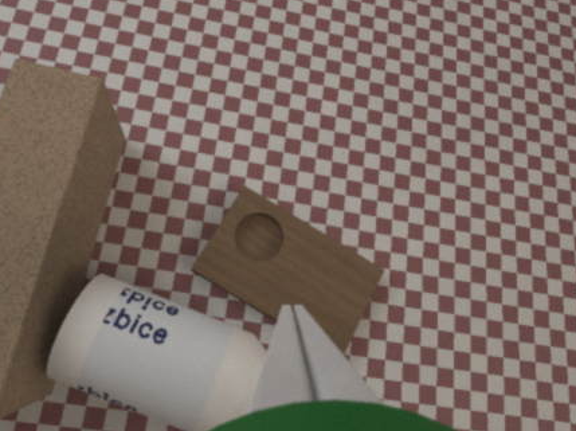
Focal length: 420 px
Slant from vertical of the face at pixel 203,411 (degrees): 61
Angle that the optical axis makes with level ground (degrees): 71
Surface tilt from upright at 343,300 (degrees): 90
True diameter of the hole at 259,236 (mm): 29
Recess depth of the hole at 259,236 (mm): 6
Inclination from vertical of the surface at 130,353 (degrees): 88
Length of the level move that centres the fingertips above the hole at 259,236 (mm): 51
